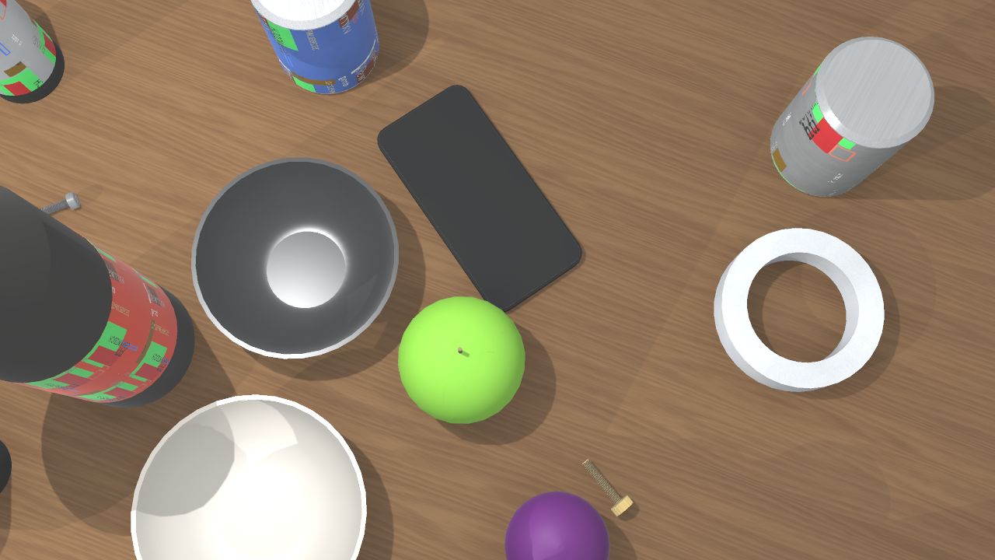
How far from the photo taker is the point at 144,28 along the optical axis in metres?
0.735

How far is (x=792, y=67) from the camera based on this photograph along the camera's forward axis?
0.734 meters

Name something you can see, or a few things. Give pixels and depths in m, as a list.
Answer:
- bowl (295, 257): 0.695 m
- bolt (605, 486): 0.660 m

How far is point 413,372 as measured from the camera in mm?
619

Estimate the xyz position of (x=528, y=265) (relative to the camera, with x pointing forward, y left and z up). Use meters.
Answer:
(0.692, -0.021, 0.010)

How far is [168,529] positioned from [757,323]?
0.419 meters

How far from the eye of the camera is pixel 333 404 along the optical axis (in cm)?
67.8

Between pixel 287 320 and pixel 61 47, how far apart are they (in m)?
0.271

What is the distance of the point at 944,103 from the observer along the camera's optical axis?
2.394 feet

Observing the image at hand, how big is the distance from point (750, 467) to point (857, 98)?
25.2 centimetres

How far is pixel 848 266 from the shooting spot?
2.224 feet

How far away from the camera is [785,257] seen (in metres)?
0.693

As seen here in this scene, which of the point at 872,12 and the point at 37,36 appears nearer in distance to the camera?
the point at 37,36

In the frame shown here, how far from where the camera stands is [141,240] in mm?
701

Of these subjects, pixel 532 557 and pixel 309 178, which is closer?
pixel 532 557

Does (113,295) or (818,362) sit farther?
(818,362)

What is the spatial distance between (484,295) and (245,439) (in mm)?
187

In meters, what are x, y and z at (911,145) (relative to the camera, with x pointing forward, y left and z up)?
(0.722, -0.301, 0.098)
